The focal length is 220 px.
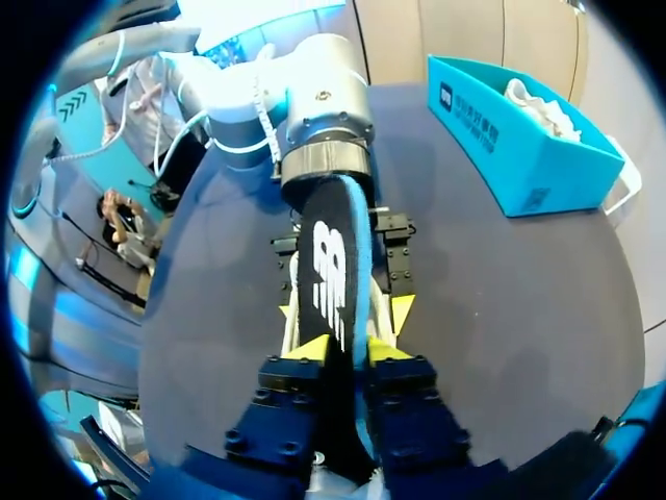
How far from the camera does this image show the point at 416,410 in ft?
0.189

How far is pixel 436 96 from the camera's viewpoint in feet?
1.156

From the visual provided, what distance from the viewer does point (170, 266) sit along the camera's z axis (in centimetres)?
32.0

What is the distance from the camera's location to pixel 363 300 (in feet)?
0.332

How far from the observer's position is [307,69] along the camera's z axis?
0.590 ft

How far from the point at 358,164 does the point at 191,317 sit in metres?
0.310

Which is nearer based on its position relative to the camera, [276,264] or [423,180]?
[276,264]

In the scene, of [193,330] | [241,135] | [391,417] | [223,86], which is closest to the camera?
[391,417]

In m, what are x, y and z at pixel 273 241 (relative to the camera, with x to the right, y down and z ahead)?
(-0.074, -0.015, 0.209)

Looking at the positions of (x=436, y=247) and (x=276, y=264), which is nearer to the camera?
(x=436, y=247)

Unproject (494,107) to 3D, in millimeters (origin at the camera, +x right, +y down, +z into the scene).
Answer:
(195, -197, 192)

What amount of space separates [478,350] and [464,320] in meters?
0.037

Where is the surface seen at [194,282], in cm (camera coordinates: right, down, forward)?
(-24.7, 4.3, 28.8)

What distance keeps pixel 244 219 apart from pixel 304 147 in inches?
9.73

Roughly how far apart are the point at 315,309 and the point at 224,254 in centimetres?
25.0

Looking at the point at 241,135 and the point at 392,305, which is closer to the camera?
the point at 392,305

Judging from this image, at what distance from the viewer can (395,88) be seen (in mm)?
516

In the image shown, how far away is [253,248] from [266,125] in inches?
6.73

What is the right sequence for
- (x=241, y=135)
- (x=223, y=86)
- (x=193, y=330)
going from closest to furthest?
1. (x=223, y=86)
2. (x=241, y=135)
3. (x=193, y=330)

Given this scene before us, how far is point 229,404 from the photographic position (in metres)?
0.192

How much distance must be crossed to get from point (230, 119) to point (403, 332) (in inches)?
12.03

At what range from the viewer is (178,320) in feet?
0.853

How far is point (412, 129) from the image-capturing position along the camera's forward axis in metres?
0.376
